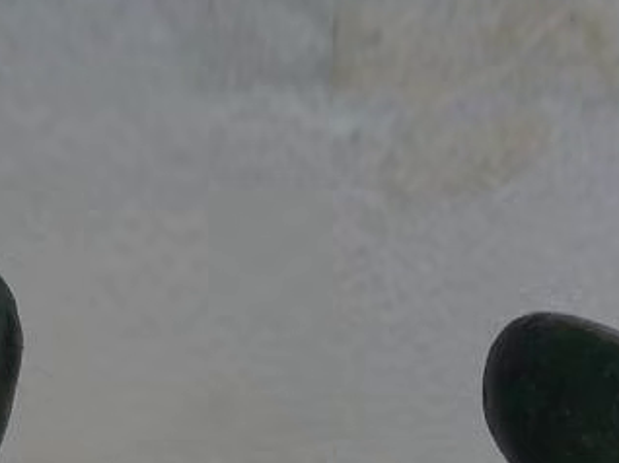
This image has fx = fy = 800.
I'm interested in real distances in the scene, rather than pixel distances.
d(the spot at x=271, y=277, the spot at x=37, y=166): 0.06 m
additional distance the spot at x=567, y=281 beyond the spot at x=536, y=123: 0.03 m
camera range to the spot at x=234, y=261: 0.17 m
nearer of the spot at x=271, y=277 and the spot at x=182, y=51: The spot at x=182, y=51
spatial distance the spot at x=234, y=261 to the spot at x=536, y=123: 0.07 m
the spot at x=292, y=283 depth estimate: 0.17 m
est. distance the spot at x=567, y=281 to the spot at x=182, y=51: 0.11 m
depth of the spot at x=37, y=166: 0.14 m
